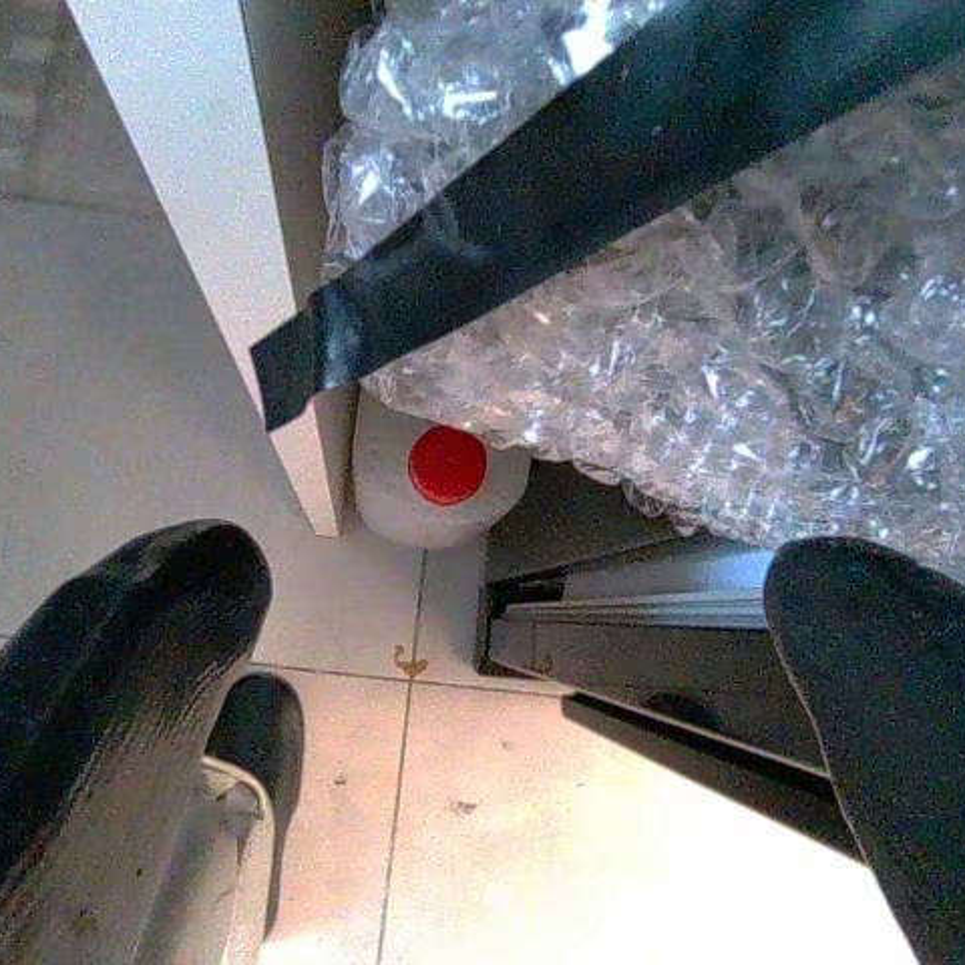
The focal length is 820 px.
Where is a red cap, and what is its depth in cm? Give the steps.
Position in the image: (447, 457)
Endpoints: (409, 466), (485, 466)
Apparent size = 485 - 409 = 76 px
True size ~ 4.4 cm
Distance = focal length * true size / apparent size = 820 * 4.4 / 76 = 47.5 cm
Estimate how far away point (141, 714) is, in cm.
7.2
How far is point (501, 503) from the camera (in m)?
0.496
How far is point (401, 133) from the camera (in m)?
0.100
